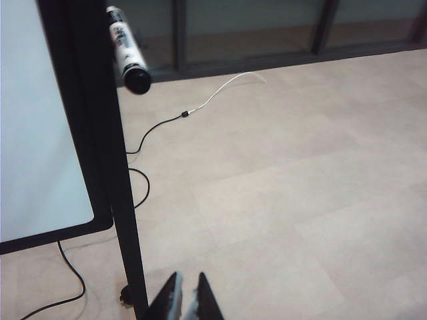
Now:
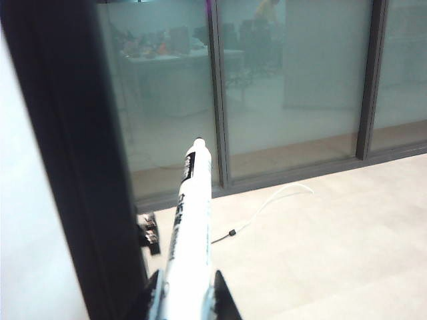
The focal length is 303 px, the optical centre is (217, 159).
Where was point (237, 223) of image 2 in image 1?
[190, 105]
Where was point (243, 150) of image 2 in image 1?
[201, 30]
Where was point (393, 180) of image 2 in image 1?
[341, 77]
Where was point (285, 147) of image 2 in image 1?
[244, 33]
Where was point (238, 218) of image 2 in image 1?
[192, 101]
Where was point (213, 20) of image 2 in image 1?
out of view
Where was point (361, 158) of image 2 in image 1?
[316, 53]
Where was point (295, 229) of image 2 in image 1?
[245, 114]
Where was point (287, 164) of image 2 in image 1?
[245, 52]
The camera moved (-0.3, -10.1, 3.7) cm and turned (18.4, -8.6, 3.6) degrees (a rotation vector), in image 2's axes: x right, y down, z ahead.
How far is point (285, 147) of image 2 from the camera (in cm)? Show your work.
Same point in image 1: (244, 33)
Lens distortion: small
With the camera's turn undone = (244, 33) rotated by (-18.4, 8.6, -3.6) degrees = (283, 133)
Parallax in y = 133 - 147 = -14 px
Pixels from centre = 133 - 159 = -26 px
Depth = (focal length * move down - pixels from centre * move ahead) / parallax = (303 * (-10.1) - (-26) * 3.7) / (-14) = (-3060.3 - (-96.2)) / (-14) = -2964.1 / (-14) = 211.7 cm
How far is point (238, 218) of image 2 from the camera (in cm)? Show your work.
Same point in image 1: (192, 101)
Lens distortion: small
With the camera's turn undone = (192, 101) rotated by (-18.4, 8.6, -3.6) degrees = (237, 200)
Parallax in y = 200 - 218 = -18 px
Pixels from centre = 200 - 159 = 41 px
Depth = (focal length * move down - pixels from centre * move ahead) / parallax = (303 * (-10.1) - 41 * 3.7) / (-18) = (-3060.3 - 151.7) / (-18) = -3212 / (-18) = 178.4 cm
